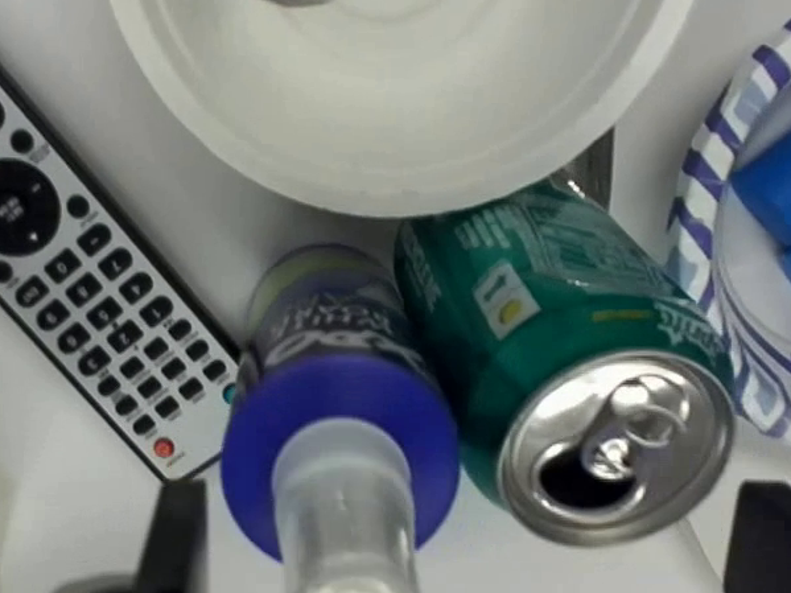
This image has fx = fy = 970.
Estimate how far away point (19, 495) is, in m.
0.347
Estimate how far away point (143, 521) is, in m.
0.350
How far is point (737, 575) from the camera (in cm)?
15.8
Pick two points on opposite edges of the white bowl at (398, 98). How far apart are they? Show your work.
Actual size ≈ 12.9 cm
Edges: (144, 72), (654, 72)
Size in pixels = 654 - 144 = 510 px
